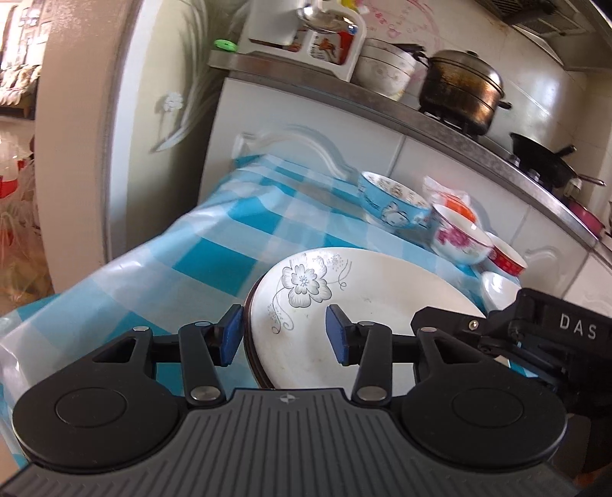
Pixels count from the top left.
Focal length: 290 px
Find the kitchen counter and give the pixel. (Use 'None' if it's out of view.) (437, 133)
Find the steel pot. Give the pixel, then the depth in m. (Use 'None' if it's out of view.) (461, 90), 0.591 m
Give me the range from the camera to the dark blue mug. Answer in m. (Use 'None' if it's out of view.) None
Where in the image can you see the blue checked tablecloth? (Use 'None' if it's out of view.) (214, 244)
